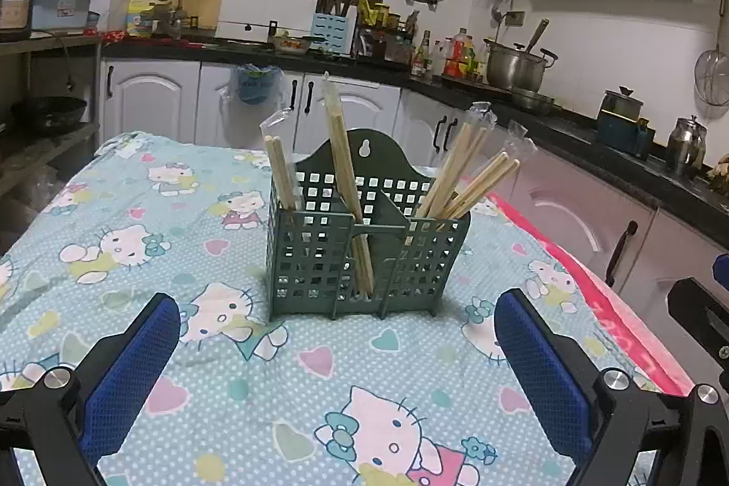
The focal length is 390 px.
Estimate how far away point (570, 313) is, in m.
0.394
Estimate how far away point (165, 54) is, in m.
1.336
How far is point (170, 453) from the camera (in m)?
0.185
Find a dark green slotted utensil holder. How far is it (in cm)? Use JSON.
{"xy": [309, 260], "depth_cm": 32.2}
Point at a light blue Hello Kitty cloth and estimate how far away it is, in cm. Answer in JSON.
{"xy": [288, 453], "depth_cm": 20.6}
